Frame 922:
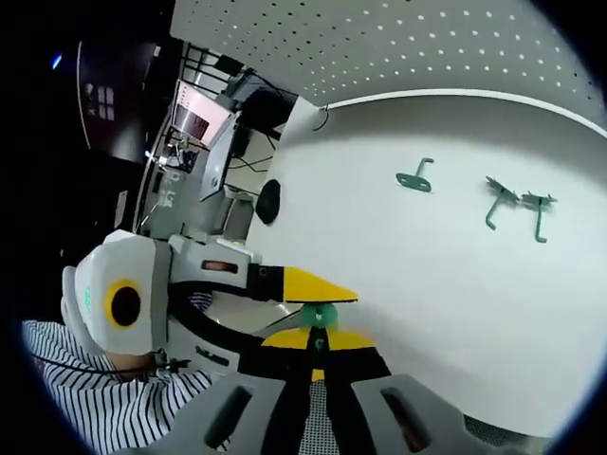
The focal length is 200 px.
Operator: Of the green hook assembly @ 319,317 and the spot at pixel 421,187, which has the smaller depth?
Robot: the green hook assembly @ 319,317
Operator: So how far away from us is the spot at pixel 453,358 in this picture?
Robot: 0.14 m
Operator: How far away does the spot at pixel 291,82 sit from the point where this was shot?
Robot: 0.30 m
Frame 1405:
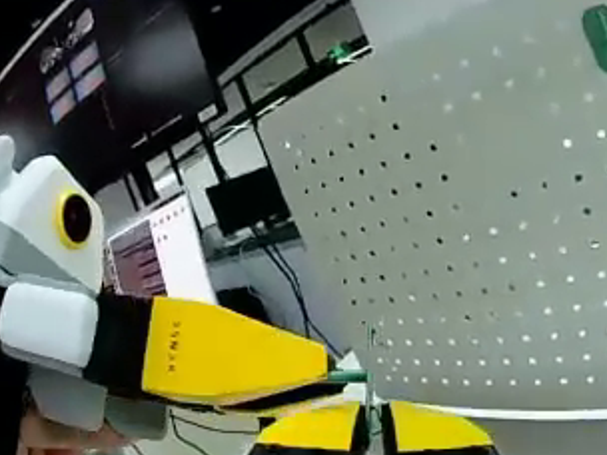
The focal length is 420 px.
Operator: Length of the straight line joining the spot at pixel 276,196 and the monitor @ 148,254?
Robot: 2.16 m
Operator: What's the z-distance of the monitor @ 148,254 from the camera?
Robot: 0.78 m
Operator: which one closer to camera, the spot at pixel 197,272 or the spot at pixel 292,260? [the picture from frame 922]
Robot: the spot at pixel 197,272
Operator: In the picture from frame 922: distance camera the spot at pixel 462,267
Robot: 0.16 m
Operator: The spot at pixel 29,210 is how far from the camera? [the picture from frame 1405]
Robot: 0.15 m
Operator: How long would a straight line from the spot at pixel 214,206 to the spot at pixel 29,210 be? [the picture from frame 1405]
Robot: 2.83 m
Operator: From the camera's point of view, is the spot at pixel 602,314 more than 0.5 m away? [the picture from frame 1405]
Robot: no
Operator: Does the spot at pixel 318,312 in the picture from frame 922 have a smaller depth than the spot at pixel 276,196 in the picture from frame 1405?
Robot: yes
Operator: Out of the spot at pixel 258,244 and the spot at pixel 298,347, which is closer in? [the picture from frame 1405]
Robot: the spot at pixel 298,347
